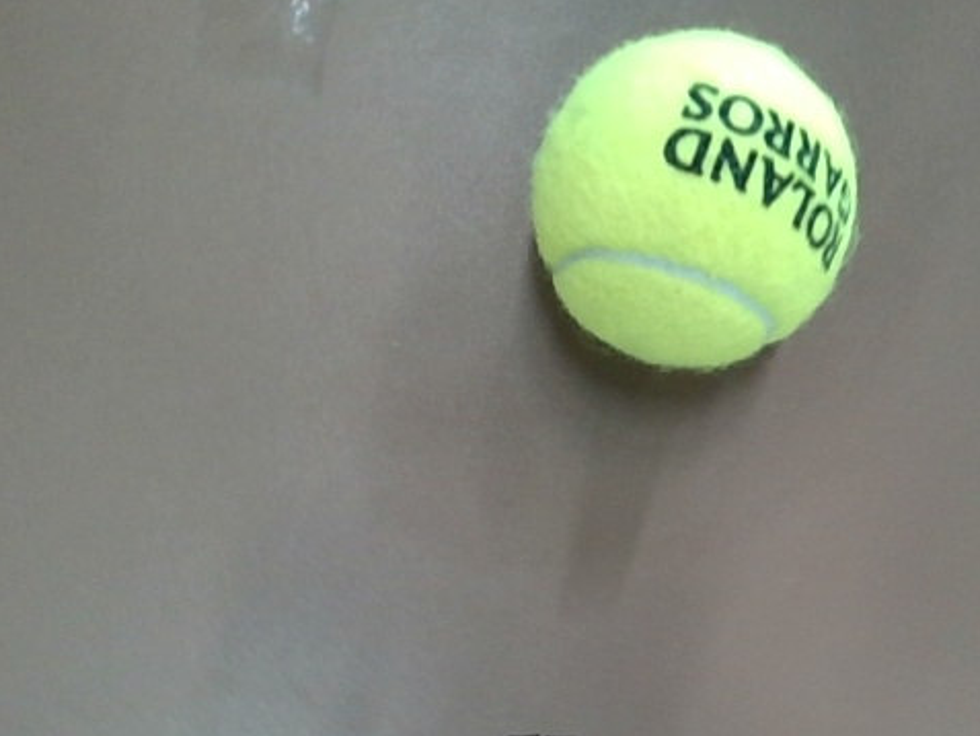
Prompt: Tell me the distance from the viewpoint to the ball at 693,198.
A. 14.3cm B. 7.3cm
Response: A. 14.3cm

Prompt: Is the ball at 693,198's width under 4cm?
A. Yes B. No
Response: B. No

